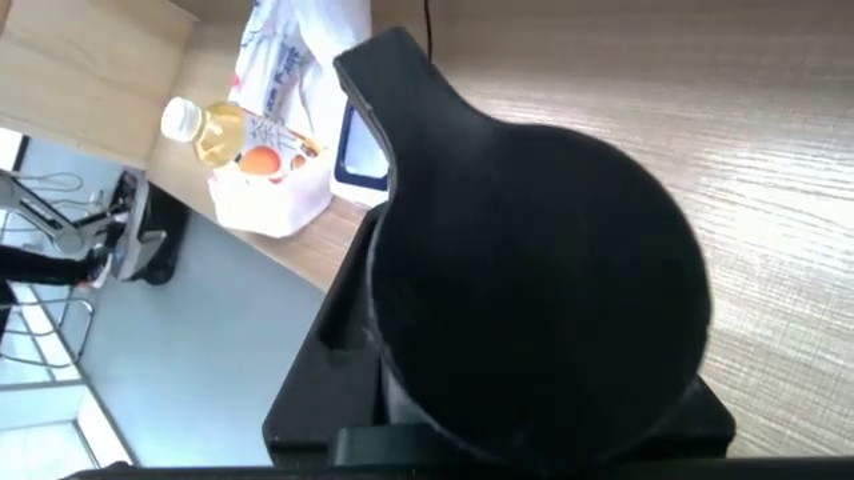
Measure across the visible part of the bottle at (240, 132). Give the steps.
True size ≈ 5.8 cm
Edges: (226, 165), (249, 112)
Apparent size = √((249 - 226)² + (165 - 112)²) = 58 px
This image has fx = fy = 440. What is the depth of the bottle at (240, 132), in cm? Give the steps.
Distance from the camera = focal length × true size / apparent size = 440 × 5.8 / 58 = 44.0 cm
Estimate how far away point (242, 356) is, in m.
1.71
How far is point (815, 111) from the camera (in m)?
0.27
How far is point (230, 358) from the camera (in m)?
1.75
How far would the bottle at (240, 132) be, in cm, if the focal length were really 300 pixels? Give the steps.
Distance from the camera = focal length × true size / apparent size = 300 × 5.8 / 58 = 30.0 cm
